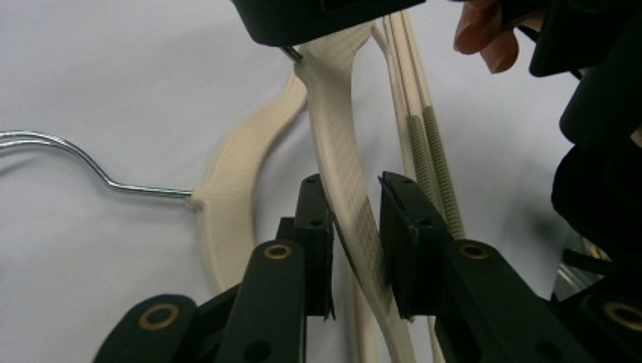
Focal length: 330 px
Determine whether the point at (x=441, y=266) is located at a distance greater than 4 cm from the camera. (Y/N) Y
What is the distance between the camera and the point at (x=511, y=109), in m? 0.272 m
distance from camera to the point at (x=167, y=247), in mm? 126 mm
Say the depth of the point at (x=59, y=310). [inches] 4.1 in
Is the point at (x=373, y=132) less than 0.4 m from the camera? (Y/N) Y
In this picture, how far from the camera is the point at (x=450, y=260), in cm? 6.8 cm
